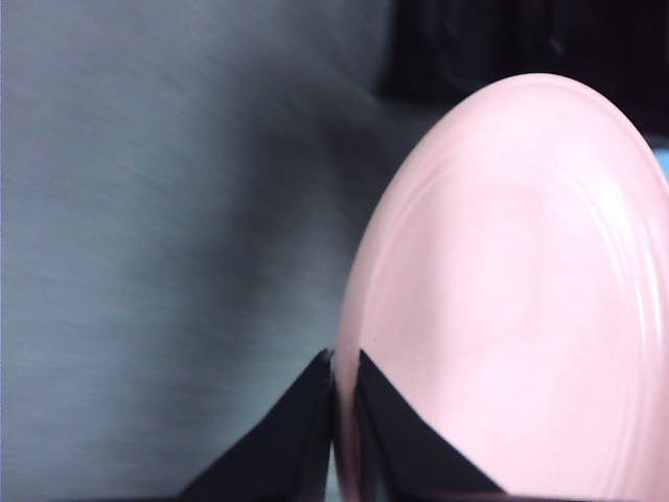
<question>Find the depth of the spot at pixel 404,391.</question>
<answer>Approx. 14.0 cm.</answer>
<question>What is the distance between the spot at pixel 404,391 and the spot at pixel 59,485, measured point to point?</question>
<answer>Approx. 21.3 cm.</answer>
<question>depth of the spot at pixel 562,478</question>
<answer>Approx. 18.6 cm.</answer>
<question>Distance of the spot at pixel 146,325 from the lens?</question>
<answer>Approx. 26.4 cm.</answer>
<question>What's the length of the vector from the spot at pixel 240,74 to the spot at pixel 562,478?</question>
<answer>Approx. 26.6 cm.</answer>
